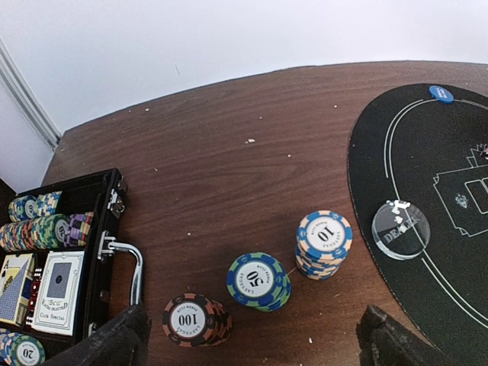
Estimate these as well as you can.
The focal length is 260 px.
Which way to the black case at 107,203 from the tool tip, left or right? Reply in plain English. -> Left.
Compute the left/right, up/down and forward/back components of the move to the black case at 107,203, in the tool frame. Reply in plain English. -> It's 15.7 cm to the left, 2.8 cm down and 15.5 cm forward.
